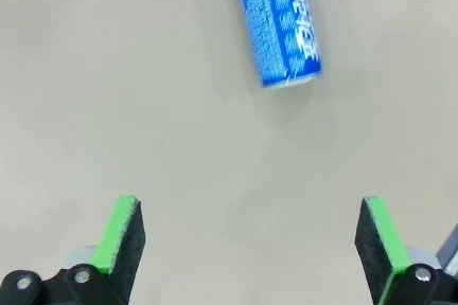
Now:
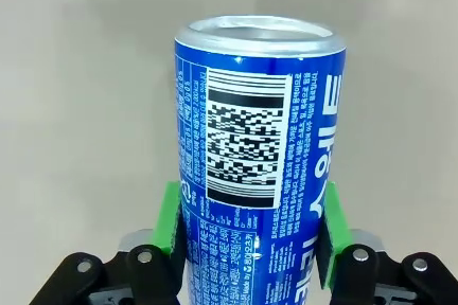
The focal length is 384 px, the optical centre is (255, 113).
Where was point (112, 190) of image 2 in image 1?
[181, 50]
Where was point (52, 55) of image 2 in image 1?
out of view
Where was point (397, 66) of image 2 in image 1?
out of view
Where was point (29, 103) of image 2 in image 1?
[120, 9]
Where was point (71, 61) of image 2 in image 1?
out of view
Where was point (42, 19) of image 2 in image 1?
out of view
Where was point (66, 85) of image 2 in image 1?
out of view
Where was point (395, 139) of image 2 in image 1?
out of view
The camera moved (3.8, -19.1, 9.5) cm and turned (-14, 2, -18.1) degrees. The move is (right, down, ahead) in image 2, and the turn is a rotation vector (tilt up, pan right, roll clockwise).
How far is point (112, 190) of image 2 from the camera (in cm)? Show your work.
Same point in image 1: (181, 50)
Lens distortion: too large to triangulate
Depth ≈ 20.3 cm
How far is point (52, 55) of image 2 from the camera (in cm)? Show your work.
Same point in image 1: out of view, so can't triangulate
Depth ≈ 17.1 cm
